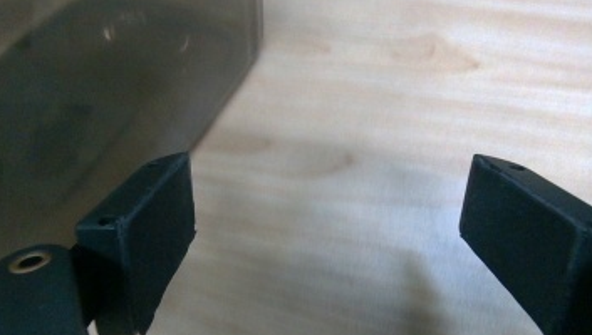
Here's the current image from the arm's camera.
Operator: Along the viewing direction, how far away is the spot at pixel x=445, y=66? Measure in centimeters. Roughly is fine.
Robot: Around 16 cm.
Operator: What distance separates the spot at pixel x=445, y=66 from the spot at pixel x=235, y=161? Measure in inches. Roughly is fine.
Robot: Around 4 in.
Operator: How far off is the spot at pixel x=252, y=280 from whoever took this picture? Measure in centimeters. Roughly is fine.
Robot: Around 12 cm.
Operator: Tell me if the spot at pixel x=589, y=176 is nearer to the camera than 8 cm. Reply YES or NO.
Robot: NO.
